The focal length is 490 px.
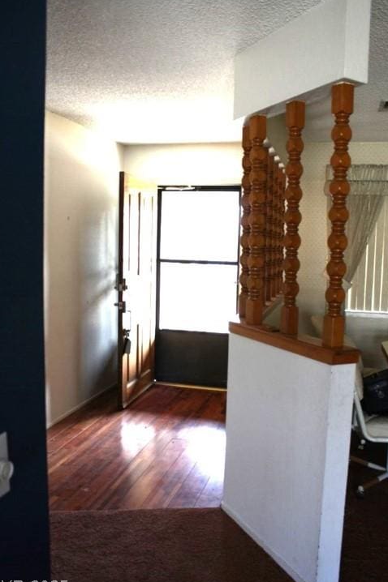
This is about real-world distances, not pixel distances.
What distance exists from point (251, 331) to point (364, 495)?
4.37 ft

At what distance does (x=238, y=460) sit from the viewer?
99.3 inches

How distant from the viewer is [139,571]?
7.07 feet

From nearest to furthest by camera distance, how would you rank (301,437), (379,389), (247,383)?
(301,437) < (247,383) < (379,389)

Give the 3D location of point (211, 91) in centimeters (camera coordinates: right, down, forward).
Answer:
(11, -126, 310)

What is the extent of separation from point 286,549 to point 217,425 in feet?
6.28

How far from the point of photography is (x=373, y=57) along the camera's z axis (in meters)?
2.54

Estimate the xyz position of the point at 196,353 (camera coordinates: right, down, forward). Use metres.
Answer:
(0.03, 0.65, 5.09)

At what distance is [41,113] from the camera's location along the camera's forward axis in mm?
1047

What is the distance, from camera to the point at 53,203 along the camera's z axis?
381cm

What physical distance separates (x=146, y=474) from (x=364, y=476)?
1.40 meters

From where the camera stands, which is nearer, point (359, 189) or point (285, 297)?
point (285, 297)

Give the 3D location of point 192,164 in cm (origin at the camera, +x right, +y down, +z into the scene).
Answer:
(-1, -126, 488)

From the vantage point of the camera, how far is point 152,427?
3.95 m

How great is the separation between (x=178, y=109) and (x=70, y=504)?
2723mm

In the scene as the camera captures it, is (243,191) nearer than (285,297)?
No

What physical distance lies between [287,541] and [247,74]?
86.7 inches

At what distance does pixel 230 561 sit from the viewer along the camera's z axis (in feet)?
7.28

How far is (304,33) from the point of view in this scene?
205cm

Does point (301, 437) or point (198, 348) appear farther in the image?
point (198, 348)

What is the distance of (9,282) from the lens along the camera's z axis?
0.97 metres

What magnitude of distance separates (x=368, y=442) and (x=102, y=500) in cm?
208

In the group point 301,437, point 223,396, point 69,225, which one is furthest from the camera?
point 223,396
